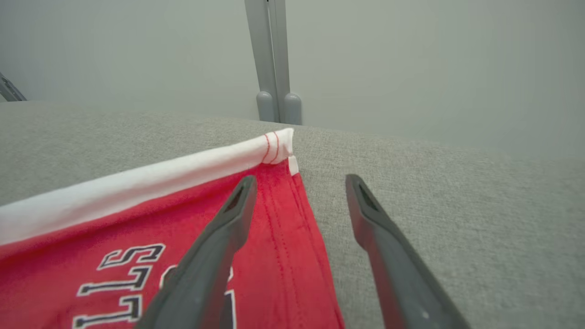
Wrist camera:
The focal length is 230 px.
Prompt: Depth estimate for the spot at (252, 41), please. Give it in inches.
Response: Estimated at 17.0 in.

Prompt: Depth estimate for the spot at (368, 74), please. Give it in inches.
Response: Estimated at 16.5 in.

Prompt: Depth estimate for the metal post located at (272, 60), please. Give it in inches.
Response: Estimated at 17.7 in.

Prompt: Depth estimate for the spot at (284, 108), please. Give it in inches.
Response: Estimated at 20.3 in.

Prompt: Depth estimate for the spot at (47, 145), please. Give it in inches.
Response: Estimated at 8.4 in.

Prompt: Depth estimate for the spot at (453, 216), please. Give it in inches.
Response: Estimated at 5.5 in.

